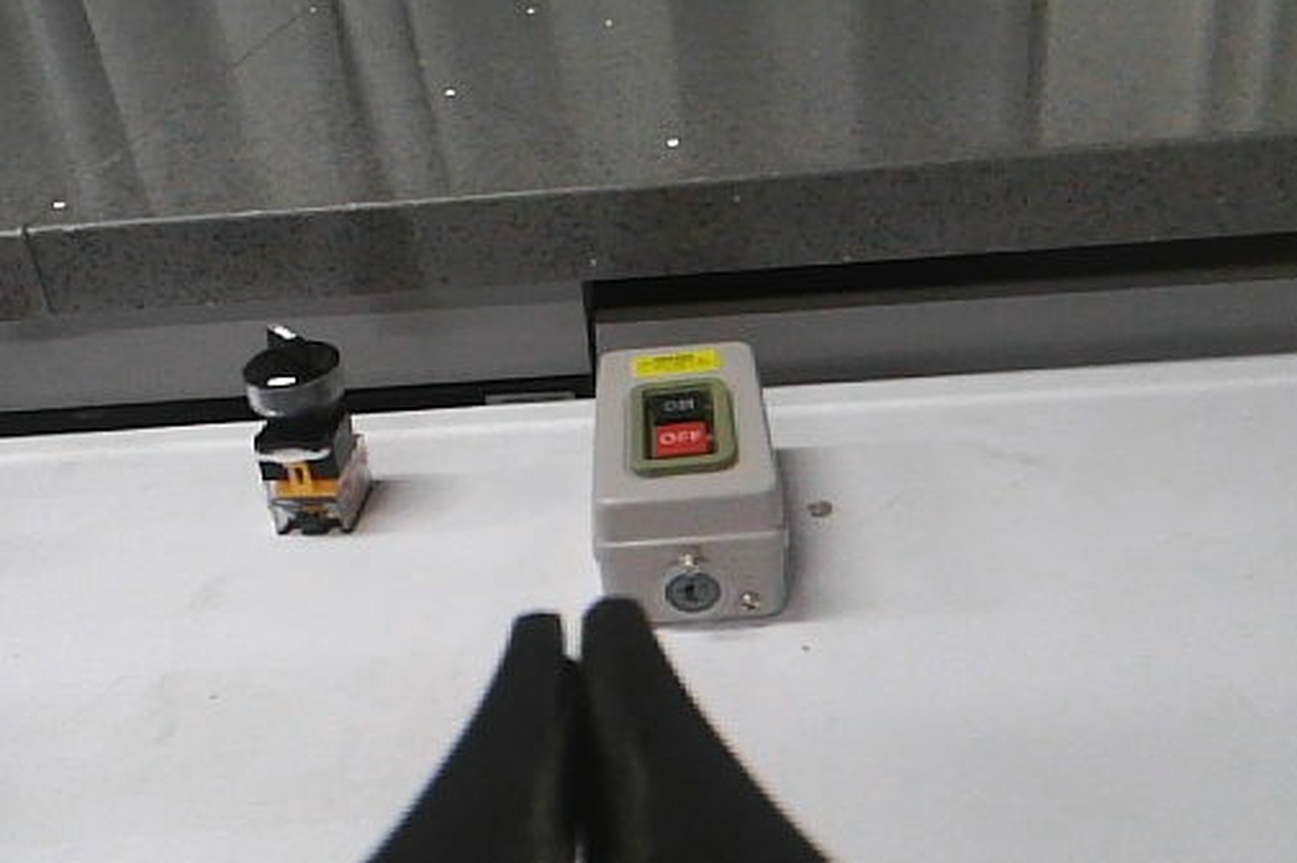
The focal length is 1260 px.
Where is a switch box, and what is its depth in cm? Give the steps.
Location: (687, 479)
Edge pixels: (595, 489), (777, 477)
Size in the image = sqrt((777 - 595)**2 + (489 - 477)**2) = 182 px
Real size ~ 5.5 cm
Distance from the camera = focal length * real size / size in the image = 1260 * 5.5 / 182 = 38.1 cm
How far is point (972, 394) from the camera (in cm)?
50.5
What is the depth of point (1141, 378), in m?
0.500
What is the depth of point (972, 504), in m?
0.438
